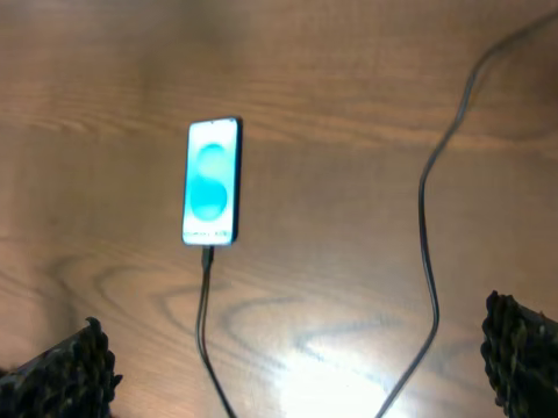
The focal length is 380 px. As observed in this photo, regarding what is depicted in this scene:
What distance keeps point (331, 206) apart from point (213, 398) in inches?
10.39

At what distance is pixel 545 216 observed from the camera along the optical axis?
34.4cm

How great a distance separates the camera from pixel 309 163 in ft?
1.432

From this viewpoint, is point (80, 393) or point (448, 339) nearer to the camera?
point (80, 393)

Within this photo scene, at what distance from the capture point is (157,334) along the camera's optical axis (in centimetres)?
48.1

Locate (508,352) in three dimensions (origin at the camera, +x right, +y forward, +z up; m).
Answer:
(0.048, 0.078, -0.030)

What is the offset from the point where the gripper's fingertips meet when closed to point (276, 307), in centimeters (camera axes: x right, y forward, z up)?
(-0.4, 33.3, -7.7)

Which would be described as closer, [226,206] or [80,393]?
[80,393]

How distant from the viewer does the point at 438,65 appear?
15.68 inches

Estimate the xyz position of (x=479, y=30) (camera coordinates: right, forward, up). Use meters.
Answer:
(0.210, 0.388, 0.187)

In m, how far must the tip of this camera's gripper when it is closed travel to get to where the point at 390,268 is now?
0.316

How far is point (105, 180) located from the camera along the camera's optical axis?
0.549 m

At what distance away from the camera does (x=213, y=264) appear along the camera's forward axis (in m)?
0.465

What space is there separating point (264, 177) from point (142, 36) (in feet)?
1.006

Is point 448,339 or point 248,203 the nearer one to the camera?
point 448,339

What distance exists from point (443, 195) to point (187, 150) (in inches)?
12.56

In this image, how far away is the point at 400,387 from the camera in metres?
0.369

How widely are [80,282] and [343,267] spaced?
0.380m

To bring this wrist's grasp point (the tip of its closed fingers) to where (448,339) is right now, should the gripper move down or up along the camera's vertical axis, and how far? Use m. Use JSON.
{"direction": "down", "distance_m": 0.091}

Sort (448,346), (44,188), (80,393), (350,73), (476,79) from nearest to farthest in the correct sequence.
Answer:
(80,393) → (448,346) → (476,79) → (350,73) → (44,188)

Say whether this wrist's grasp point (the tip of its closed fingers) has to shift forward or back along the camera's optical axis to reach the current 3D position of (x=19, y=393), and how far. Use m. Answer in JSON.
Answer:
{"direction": "back", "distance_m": 0.028}

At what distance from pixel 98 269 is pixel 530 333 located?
0.551m

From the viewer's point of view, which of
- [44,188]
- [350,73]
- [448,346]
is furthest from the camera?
[44,188]

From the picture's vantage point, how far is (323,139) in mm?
434

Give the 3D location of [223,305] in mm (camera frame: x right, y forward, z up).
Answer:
(-66, 452, -116)

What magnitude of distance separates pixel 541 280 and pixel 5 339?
0.716 m

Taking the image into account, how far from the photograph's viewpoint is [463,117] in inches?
15.05
